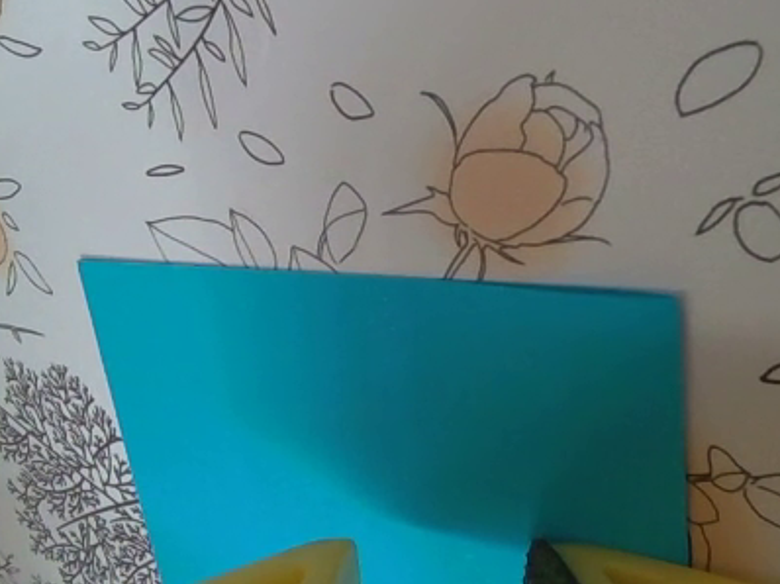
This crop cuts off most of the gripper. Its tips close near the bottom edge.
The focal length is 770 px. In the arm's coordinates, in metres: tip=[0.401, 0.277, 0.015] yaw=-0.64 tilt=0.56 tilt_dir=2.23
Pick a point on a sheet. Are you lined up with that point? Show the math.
Sheet: at (406, 396)
Where the gripper would land: (475, 552)
Offset right in the picture: about -0.009 m
Offset up in the picture: about 0.020 m
Picture right, in the arm's axes = (cos(yaw), sin(yaw)) = (cos(-0.64), sin(-0.64)) = (0.802, -0.597)
Picture up, in the arm's axes = (-sin(yaw), cos(yaw)) = (0.597, 0.802)
Move = offset right * picture right + offset up * picture up = -0.009 * (0.802, -0.597) + 0.020 * (0.597, 0.802) = (0.005, 0.021) m
Target = tip + move = (0.401, 0.277) + (0.005, 0.021) = (0.406, 0.298) m
Length of the move = sqrt(0.005^2 + 0.021^2) = 0.022 m
Lined up (within 0.02 m)? 0.022 >= 0.02, so no
